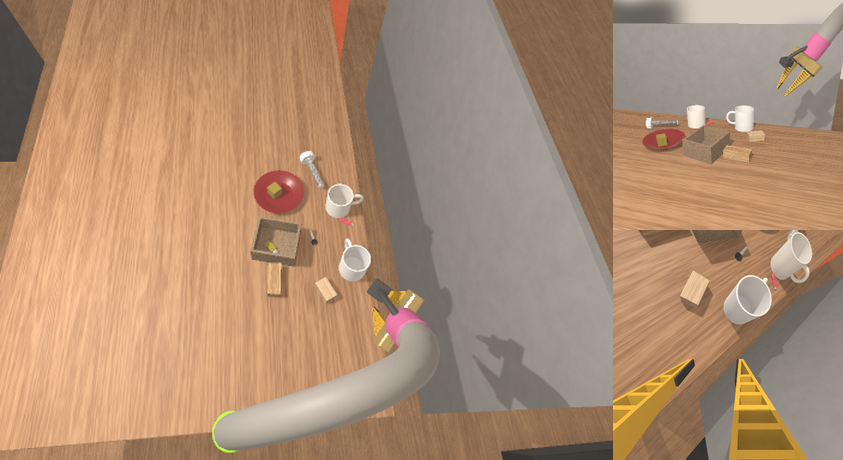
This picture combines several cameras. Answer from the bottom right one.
What is the depth value of the plug at [774, 281]? Use a full sentence. The distance between the camera and the plug at [774, 281] comes out to 32.1 centimetres.
How far apart are the key at [739, 255] and the mug at [749, 299] in real space, point to point? Use a full sentence. Taking depth into account, the key at [739, 255] and the mug at [749, 299] are 11.9 centimetres apart.
How far does the camera sit from the block at [694, 290]? Use a full sentence. Looking through the camera, the block at [694, 290] is about 24.0 centimetres away.
